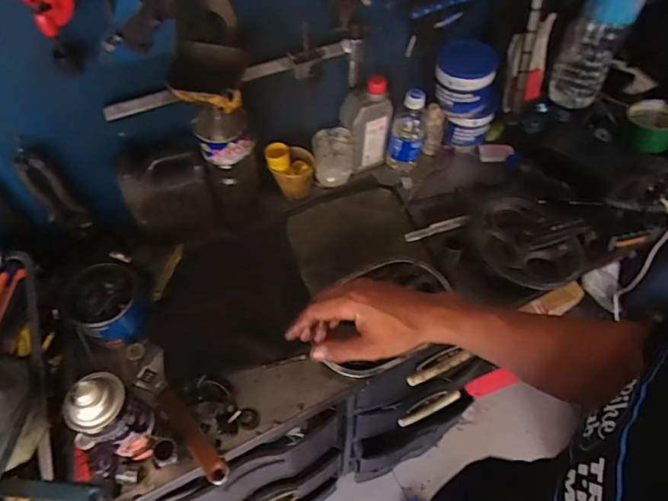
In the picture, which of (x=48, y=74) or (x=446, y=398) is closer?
(x=48, y=74)

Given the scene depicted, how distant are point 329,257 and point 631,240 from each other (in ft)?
1.57

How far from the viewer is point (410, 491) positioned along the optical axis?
1.34 metres

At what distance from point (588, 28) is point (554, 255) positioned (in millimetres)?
458

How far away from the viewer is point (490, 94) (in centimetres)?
81.6

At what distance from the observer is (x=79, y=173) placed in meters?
0.67

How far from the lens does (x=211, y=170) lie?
0.69 meters

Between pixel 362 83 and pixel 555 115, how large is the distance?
40.3 centimetres

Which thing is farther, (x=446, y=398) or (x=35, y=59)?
(x=446, y=398)

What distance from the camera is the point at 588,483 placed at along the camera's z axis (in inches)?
10.96

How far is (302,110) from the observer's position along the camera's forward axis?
0.76 meters

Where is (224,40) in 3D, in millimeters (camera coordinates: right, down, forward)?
(-149, -283, 616)

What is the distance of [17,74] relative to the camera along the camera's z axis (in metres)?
0.53

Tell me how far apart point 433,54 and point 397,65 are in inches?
2.57

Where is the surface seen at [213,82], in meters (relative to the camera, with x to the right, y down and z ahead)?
(-0.167, -0.232, 0.631)

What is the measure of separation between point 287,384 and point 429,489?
3.007 ft

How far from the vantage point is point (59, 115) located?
588 millimetres

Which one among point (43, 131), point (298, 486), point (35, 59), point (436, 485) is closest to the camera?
point (35, 59)

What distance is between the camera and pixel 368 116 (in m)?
0.79

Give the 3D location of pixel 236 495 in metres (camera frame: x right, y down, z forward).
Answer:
(-0.164, 0.410, 0.764)

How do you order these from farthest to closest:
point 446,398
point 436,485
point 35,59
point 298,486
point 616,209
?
point 436,485 → point 446,398 → point 298,486 → point 616,209 → point 35,59

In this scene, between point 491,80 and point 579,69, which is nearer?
point 491,80

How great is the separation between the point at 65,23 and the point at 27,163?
7.82 inches
